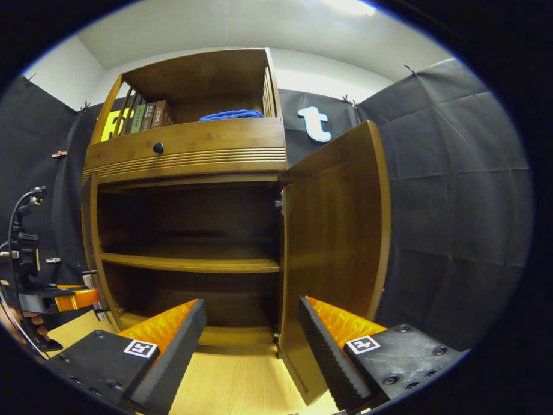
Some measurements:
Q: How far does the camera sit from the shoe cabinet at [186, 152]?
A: 37.1 centimeters.
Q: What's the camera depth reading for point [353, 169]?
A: 16.6 centimeters.
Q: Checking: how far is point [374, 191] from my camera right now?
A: 14.0 centimeters.
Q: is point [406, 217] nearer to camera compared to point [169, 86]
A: No.
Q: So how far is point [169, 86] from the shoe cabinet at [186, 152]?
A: 57.1 centimeters.
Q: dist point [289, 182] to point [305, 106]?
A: 104.3 centimeters.
